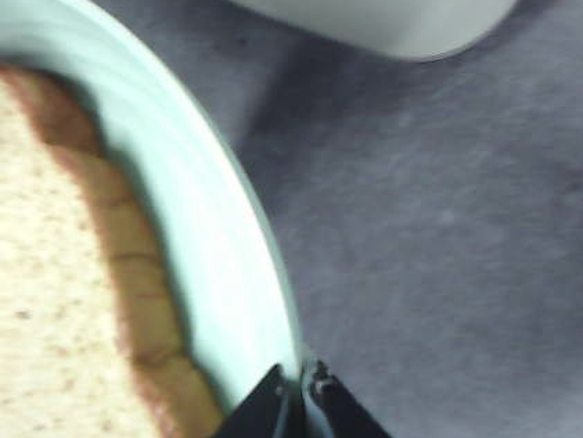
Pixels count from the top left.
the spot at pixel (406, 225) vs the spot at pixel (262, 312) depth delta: 0.151 m.
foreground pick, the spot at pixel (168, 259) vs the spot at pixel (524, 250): The spot at pixel (168, 259).
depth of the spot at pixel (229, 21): 0.366 m.
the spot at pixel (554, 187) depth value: 0.281 m.
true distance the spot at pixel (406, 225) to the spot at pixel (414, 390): 0.078 m.
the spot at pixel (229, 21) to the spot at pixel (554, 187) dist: 0.201 m.
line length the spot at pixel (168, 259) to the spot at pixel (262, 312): 0.041 m.
